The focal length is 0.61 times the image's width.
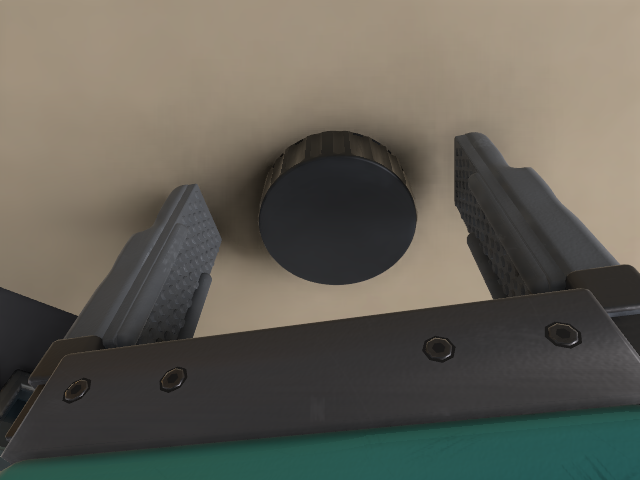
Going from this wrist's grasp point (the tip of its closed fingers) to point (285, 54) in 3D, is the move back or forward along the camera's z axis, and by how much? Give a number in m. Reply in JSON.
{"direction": "back", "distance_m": 0.018}

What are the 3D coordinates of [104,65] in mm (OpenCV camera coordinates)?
(-75, -60, 137)

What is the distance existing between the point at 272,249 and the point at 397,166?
5.8 centimetres

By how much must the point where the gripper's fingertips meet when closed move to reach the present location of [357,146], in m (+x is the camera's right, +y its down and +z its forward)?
(0.011, -0.015, -0.011)

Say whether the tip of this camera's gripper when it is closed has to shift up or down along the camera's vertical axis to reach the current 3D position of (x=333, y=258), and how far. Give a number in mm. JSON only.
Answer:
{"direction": "down", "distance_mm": 26}

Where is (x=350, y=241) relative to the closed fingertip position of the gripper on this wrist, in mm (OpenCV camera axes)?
(9, 19, 2)

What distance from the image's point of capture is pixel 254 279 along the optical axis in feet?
0.645

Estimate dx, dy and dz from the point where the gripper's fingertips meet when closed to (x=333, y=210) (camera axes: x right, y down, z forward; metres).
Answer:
(0.002, 0.007, -0.007)

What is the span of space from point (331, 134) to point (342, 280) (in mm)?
60

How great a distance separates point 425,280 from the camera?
0.642 feet

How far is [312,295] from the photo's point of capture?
20.3 centimetres

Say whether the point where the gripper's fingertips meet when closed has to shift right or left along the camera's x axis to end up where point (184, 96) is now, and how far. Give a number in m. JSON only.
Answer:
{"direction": "left", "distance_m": 0.052}

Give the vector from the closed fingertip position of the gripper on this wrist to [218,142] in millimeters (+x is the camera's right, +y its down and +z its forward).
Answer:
(-42, -20, 1)

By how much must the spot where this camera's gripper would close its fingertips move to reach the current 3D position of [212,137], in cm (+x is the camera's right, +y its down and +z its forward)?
(-4.4, -2.1, 0.0)

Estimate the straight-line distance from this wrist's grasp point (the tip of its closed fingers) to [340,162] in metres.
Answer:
0.020

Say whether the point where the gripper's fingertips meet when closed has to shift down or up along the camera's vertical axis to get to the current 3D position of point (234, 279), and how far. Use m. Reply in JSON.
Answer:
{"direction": "down", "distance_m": 0.038}

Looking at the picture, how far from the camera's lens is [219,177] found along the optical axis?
16.3 centimetres

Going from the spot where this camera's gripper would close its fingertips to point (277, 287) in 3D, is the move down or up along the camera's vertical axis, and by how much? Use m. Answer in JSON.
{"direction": "down", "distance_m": 0.042}

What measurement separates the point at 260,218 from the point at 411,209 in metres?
0.056

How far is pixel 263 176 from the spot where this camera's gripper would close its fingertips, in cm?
2.9
